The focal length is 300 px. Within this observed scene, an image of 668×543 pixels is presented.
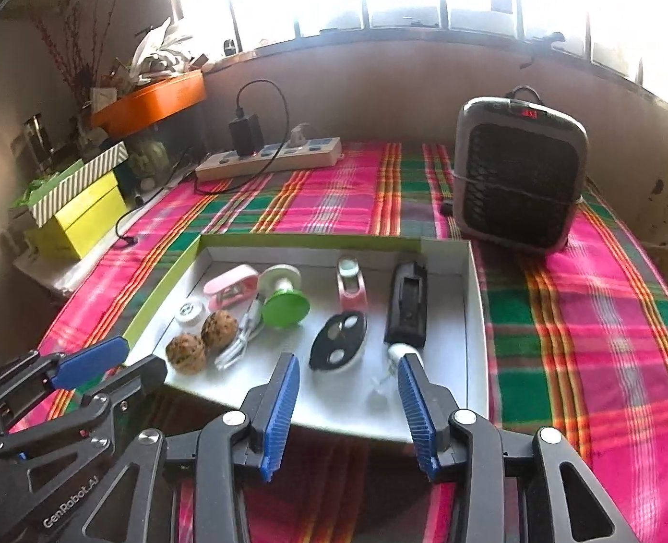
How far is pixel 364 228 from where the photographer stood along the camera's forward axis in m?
0.29

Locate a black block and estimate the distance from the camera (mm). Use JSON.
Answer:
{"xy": [408, 306], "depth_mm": 184}

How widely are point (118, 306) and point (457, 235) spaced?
36.4cm

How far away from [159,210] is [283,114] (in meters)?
0.30

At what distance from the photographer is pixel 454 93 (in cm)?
42.0

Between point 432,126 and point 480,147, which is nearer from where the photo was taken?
point 480,147

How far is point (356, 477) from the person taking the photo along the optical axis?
129mm

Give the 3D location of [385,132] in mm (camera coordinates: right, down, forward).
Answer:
(94, -262, 508)

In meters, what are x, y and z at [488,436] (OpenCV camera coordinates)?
(0.041, 0.044, 0.062)

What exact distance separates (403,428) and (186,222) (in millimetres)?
364

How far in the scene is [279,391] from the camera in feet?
0.30

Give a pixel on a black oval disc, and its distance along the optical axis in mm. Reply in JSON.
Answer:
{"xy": [339, 340], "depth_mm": 175}

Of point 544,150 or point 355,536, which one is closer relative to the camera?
point 355,536

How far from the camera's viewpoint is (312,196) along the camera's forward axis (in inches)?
14.16

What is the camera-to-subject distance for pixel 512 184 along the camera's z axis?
7.85 inches

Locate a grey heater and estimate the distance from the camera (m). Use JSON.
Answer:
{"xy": [515, 176], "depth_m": 0.195}

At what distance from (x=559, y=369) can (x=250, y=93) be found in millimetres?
667

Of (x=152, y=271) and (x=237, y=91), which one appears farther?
(x=237, y=91)

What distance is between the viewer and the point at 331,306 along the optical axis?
0.720 feet

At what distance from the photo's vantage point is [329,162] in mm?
425
